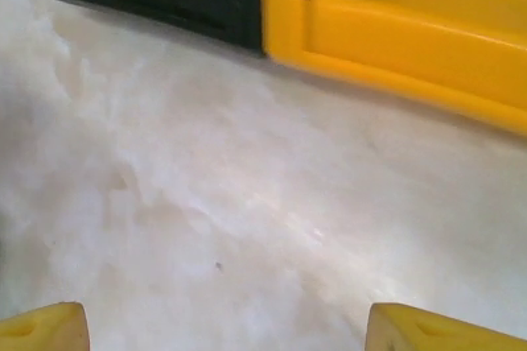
**For alignment with the containers seen at (436, 56), how should the TCP move across and up or down in its own frame?**
2.4 inches to the right and 1.1 inches up

**How far ahead, along the approach direction, is the containers seen at (436, 56) from the gripper fingers?**
2.9 inches

